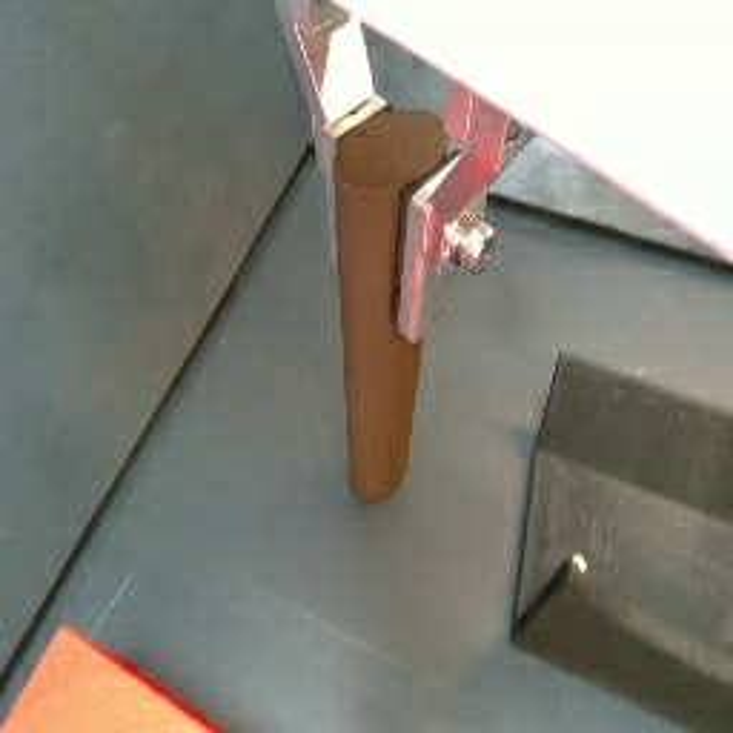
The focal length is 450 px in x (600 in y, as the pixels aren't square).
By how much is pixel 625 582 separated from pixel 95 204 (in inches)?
12.16

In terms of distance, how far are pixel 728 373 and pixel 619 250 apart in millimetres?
89

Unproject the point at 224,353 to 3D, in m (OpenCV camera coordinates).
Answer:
(-0.084, -0.008, 0.284)

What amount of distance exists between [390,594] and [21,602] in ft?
0.56

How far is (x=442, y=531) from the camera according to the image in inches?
9.03

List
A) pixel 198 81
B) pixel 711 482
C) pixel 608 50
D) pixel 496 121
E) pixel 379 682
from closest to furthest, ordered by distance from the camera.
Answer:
pixel 608 50 < pixel 496 121 < pixel 379 682 < pixel 711 482 < pixel 198 81

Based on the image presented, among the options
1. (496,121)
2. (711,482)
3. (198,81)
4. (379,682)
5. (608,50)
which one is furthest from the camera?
(198,81)

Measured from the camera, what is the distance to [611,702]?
0.19m

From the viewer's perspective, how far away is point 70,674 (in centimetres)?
15.8

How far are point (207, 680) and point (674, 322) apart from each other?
0.31 meters

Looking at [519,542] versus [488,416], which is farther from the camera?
[488,416]

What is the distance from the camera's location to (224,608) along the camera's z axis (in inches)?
8.46

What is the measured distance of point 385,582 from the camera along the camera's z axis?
21.9 cm

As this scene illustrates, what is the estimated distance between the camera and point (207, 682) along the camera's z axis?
201 millimetres

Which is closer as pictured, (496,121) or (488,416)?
(496,121)

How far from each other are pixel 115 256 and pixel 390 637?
0.21 m

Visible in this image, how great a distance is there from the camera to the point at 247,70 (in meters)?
0.33

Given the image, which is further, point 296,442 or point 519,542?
point 296,442

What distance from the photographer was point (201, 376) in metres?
0.28

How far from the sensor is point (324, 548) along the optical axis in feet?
0.74

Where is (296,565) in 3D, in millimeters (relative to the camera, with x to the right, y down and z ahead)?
(-31, 73, 223)

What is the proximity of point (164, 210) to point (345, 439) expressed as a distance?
15.3 cm

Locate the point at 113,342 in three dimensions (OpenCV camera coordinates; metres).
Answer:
(-0.134, -0.011, 0.244)
